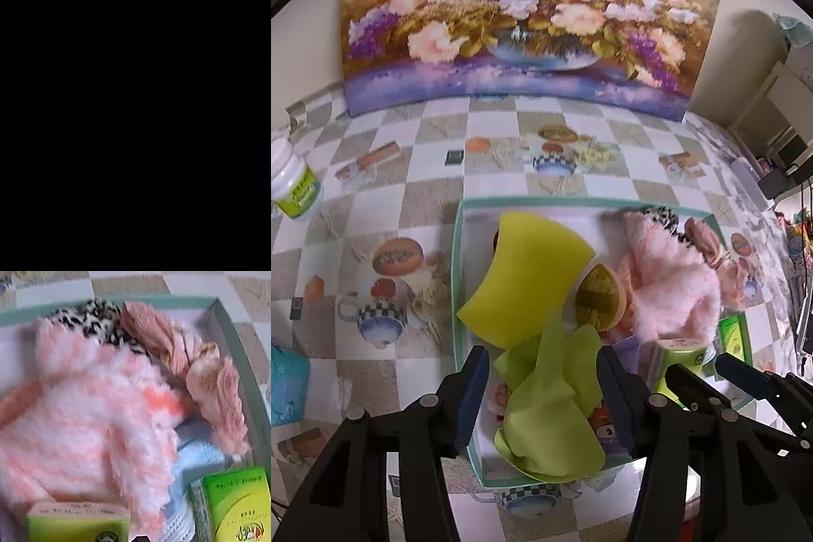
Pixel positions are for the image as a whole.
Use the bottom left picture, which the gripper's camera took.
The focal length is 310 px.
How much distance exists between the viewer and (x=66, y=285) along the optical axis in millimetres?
262

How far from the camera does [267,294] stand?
0.286m

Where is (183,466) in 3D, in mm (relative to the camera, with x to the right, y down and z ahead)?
(29, 34, 180)

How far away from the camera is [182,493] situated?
0.173 meters

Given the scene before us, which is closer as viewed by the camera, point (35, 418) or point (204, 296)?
point (35, 418)

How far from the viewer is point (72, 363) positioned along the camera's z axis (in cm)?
17.4

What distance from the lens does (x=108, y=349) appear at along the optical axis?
0.177 meters

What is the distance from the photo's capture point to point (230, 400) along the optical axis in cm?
14.8

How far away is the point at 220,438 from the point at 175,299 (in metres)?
0.119

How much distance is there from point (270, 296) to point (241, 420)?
0.200 metres

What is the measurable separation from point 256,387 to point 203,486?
0.078 meters

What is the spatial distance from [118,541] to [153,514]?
22mm

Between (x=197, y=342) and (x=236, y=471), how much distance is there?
0.074 m

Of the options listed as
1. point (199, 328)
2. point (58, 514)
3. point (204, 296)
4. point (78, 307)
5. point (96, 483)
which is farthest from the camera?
point (199, 328)

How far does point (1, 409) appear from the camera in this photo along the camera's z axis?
16.4 centimetres

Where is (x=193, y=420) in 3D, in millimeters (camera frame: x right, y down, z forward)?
(35, 8, 190)

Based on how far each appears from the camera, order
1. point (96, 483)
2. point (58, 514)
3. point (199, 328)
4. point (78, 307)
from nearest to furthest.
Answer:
point (58, 514), point (96, 483), point (78, 307), point (199, 328)

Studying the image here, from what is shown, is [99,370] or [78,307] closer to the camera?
[99,370]

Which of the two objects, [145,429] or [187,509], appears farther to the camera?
[187,509]

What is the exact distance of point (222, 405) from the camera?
0.495 feet

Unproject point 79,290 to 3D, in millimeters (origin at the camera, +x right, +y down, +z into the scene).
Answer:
(-44, -103, 261)

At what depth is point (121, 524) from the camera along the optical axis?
0.132 m

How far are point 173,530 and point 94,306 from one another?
14.1cm
